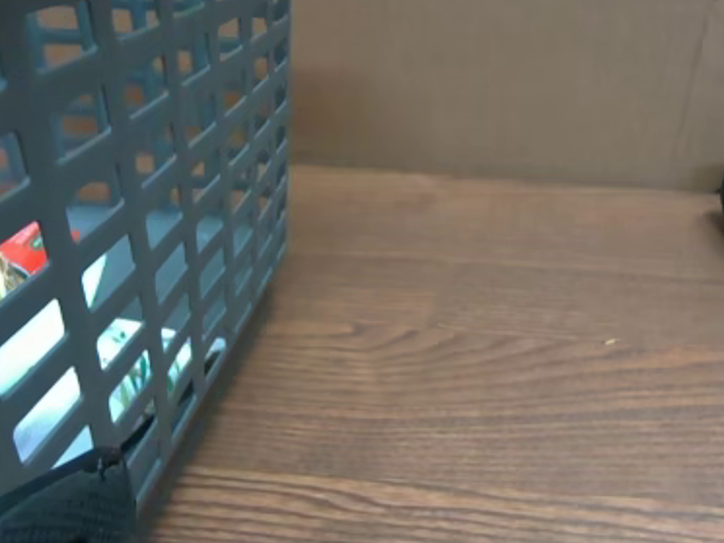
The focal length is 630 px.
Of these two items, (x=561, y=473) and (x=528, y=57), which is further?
(x=528, y=57)

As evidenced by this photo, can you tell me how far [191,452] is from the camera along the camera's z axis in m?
0.331

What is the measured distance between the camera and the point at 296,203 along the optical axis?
0.573 meters

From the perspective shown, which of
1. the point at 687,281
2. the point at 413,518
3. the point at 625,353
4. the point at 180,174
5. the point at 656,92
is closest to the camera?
the point at 180,174

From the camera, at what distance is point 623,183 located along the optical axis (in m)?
0.593

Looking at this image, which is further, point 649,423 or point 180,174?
point 649,423

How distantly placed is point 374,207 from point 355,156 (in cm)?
9.8

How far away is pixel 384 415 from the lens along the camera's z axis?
0.345m

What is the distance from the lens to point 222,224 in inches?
11.56

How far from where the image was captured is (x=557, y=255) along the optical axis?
482 mm

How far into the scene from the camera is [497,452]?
318mm

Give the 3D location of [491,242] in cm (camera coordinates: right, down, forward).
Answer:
(10.6, -2.4, 50.3)

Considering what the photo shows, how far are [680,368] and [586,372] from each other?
60 millimetres

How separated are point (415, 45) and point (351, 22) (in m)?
0.061

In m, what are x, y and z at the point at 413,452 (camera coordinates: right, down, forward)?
(0.027, 0.092, 0.322)

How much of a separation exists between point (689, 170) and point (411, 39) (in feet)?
0.962

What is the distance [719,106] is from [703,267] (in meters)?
0.177

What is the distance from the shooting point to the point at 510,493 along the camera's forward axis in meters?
0.296

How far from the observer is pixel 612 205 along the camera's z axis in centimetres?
55.3

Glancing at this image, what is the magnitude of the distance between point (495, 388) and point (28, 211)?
0.264 m

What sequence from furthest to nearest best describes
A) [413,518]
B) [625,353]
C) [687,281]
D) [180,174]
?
1. [687,281]
2. [625,353]
3. [413,518]
4. [180,174]

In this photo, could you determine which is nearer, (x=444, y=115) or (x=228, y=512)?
(x=228, y=512)

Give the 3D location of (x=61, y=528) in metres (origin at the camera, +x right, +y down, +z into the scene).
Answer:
(-0.035, 0.031, 0.081)
